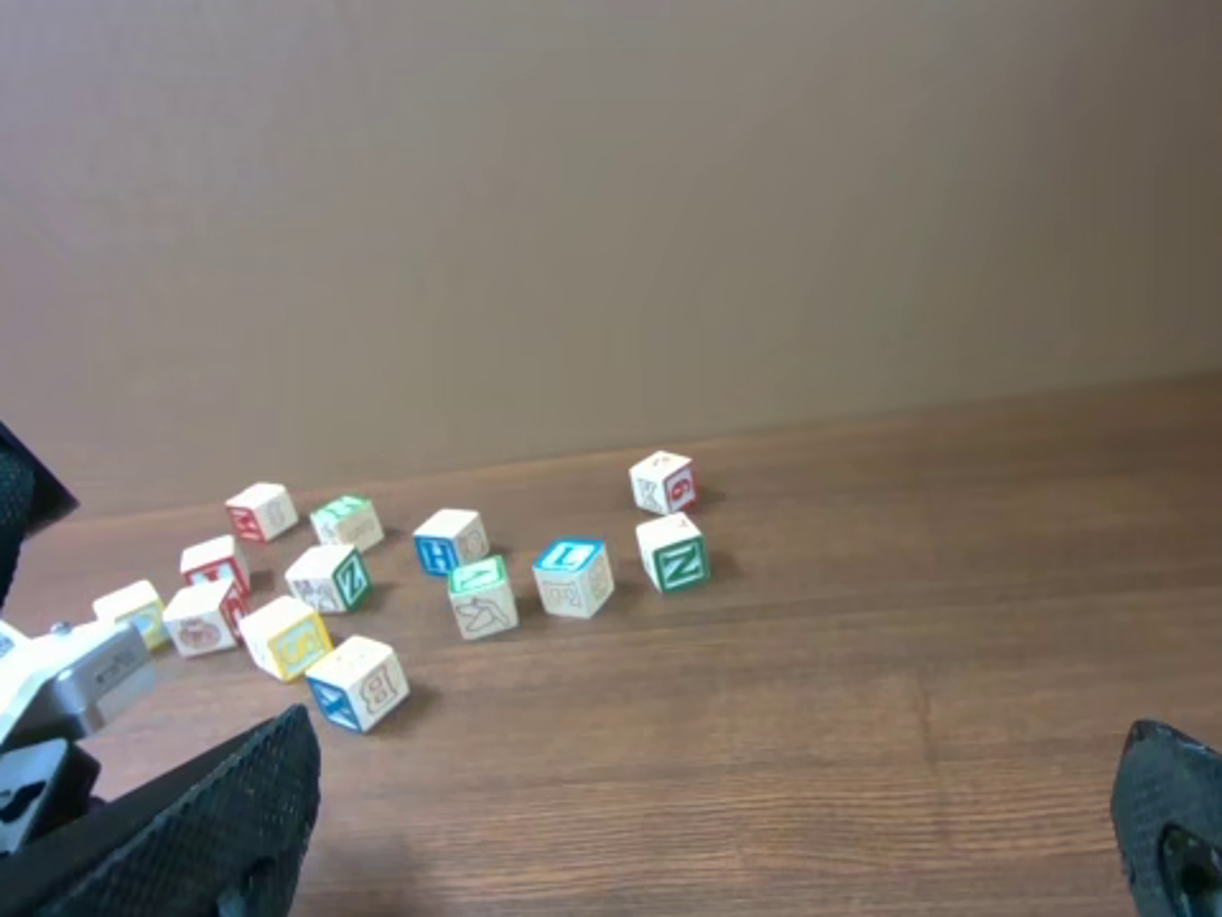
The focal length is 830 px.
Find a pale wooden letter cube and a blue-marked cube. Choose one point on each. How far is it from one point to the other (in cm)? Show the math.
Pale wooden letter cube: pixel (263, 518), depth ~ 58.0 cm
Blue-marked cube: pixel (451, 538), depth ~ 49.2 cm
Offset across the image ~ 16.2 cm
Depth offset = 58.0 - 49.2 = 8.8 cm
Distance = sqrt(offset across the image**2 + depth offset**2) = sqrt(16.2**2 + 8.8**2) = 18.4 cm
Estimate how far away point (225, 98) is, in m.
0.538
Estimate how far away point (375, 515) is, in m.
0.556
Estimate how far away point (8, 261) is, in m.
0.586
